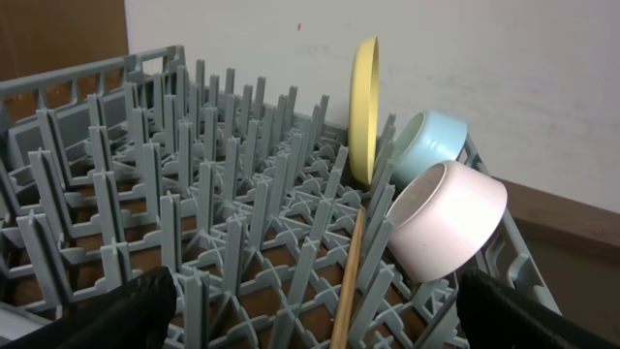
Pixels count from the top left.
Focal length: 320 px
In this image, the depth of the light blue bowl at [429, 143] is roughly 36.3 cm.
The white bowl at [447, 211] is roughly 10.4 cm across.
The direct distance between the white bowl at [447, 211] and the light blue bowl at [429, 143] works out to 13.8 cm.
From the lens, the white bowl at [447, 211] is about 24.5 cm away.
